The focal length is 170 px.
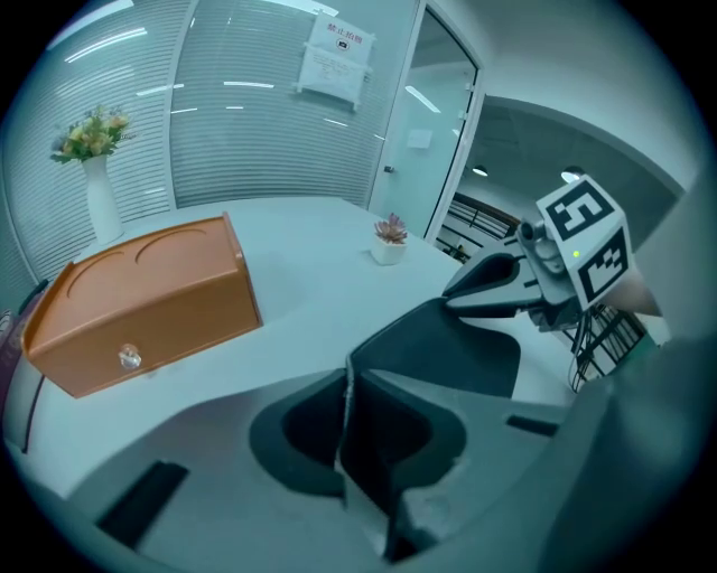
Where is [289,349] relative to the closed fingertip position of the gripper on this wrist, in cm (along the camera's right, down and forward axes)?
(-6.9, 0.5, 3.5)

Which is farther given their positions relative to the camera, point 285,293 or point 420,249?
point 420,249

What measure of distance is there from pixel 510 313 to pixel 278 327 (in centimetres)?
23.5

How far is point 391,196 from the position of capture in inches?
79.04

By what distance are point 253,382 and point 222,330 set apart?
2.13 inches

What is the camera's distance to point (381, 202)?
214.7 cm

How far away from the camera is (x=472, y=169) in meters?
3.932

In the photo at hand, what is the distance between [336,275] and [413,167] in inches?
81.66

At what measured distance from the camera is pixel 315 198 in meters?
0.680

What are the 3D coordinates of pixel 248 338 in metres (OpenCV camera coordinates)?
(-0.104, 0.050, 0.143)

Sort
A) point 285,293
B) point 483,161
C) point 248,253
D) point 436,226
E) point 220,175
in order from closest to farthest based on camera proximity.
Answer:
point 285,293, point 248,253, point 220,175, point 436,226, point 483,161

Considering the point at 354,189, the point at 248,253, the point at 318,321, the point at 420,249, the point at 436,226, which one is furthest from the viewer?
the point at 436,226

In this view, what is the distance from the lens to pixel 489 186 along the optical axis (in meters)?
3.749

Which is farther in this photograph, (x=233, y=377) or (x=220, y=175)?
(x=220, y=175)

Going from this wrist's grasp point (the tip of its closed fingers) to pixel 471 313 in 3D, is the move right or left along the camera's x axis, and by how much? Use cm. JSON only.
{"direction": "right", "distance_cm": 11.6}

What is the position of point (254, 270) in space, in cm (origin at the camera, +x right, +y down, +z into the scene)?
(-14.7, -2.4, 22.4)

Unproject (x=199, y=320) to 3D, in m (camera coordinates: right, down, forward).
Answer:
(-0.125, 0.028, 0.106)

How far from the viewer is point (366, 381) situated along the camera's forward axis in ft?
0.303

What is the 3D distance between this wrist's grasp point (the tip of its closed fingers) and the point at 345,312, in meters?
0.091

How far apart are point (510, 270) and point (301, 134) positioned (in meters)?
0.957

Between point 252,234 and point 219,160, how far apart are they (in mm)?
589

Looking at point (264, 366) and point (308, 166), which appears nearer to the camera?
point (264, 366)

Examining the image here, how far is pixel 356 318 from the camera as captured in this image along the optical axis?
0.192 metres

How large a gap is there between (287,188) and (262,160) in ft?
0.606

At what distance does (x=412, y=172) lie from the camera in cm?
168.8

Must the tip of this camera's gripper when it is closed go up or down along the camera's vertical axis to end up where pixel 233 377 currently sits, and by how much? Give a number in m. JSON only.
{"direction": "down", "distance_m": 0.022}

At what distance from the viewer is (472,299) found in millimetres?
155
